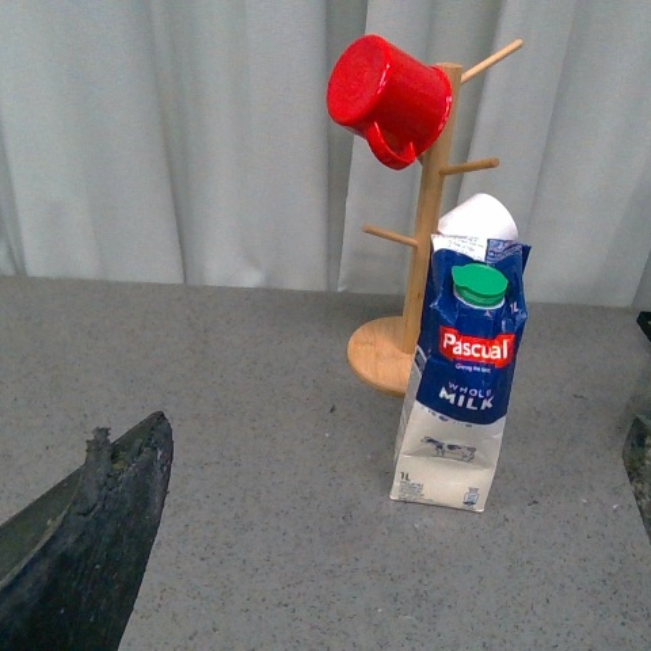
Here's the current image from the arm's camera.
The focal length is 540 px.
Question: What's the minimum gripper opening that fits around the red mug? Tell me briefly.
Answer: Maybe 9.3 centimetres.

